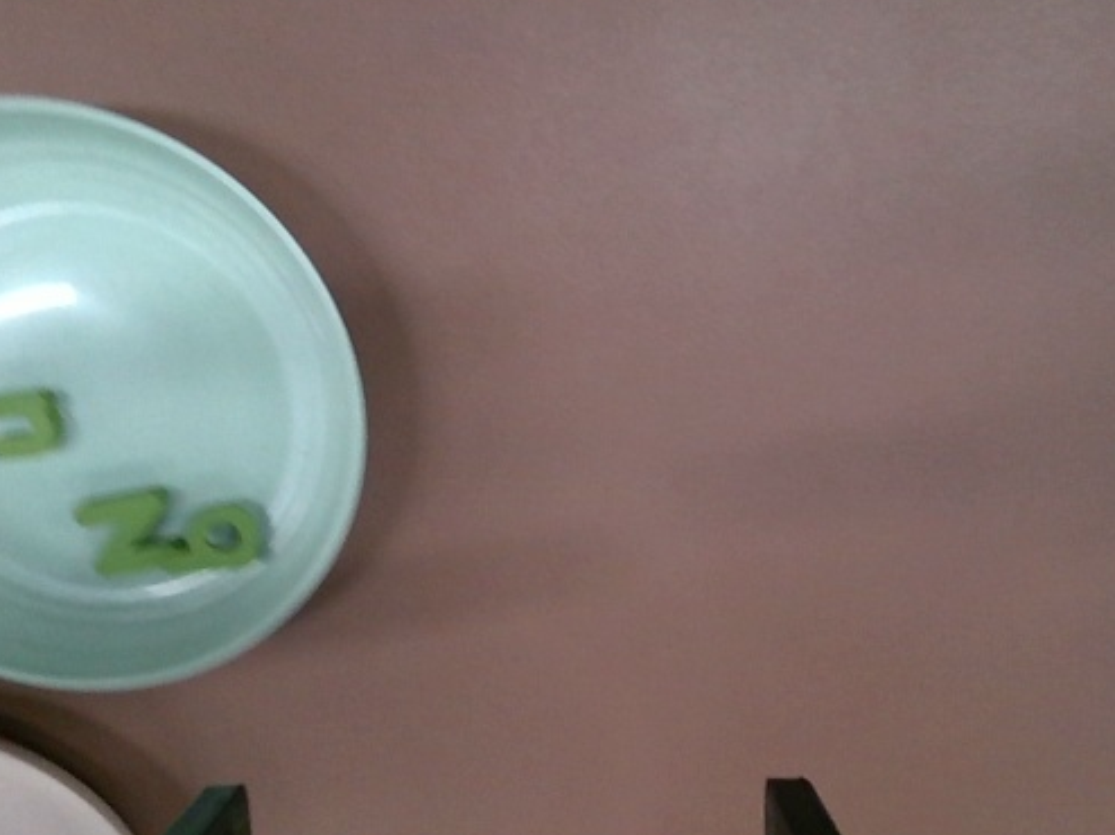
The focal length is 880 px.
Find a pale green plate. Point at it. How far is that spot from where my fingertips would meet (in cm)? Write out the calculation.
Where the fingertips would meet: at (511, 793), depth ≈ 16.4 cm
Pale green plate: at (39, 244), depth ≈ 29.2 cm
Forward = object depth − fingertip depth = 29.2 − 16.4 = 12.8 cm
Right of the fingertips ≈ -16.8 cm
Down from the fingertips ≈ -13.7 cm
Distance = √(forward² + right² + down²) = √(12.8² + (-16.8)² + (-13.7)²) = 25.2 cm
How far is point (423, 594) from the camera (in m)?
0.344
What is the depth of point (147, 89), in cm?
28.7
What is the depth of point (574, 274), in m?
0.315
